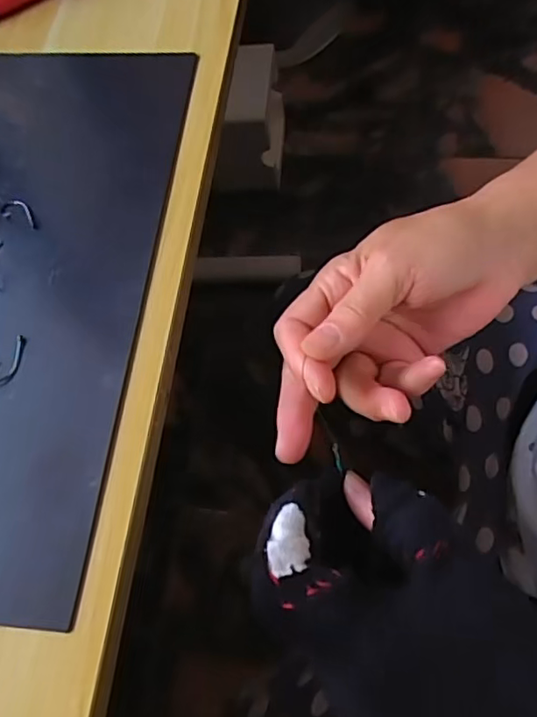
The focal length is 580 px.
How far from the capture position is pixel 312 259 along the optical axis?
1.270m

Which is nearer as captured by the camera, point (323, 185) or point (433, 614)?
point (433, 614)

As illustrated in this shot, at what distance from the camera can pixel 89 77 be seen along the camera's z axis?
34.0 cm

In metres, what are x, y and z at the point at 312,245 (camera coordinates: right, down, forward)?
(0.100, -0.255, 1.270)

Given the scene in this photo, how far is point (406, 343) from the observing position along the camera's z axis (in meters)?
0.310

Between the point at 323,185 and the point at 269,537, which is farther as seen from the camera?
the point at 323,185

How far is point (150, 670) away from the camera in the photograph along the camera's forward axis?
0.950 meters

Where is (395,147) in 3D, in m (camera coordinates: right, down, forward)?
(0.296, -0.492, 1.295)

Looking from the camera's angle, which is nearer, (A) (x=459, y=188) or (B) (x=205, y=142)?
(B) (x=205, y=142)

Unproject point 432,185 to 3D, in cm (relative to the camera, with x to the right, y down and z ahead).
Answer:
(36.6, -38.8, 124.4)

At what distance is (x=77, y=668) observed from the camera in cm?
22.7

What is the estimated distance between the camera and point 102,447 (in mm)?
252

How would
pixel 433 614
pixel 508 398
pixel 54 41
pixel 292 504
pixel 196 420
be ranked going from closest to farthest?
1. pixel 433 614
2. pixel 292 504
3. pixel 54 41
4. pixel 508 398
5. pixel 196 420

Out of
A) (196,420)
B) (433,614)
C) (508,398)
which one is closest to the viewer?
(433,614)

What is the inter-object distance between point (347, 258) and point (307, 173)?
111.7 centimetres

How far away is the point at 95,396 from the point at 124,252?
2.99 inches

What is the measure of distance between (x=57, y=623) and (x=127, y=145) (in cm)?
23.1

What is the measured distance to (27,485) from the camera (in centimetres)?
25.0

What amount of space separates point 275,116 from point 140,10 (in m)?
0.959

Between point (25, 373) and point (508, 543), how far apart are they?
37.9 cm

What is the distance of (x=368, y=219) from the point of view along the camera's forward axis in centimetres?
122.6

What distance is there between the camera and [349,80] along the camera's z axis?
143.1 centimetres

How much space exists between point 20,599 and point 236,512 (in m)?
0.832
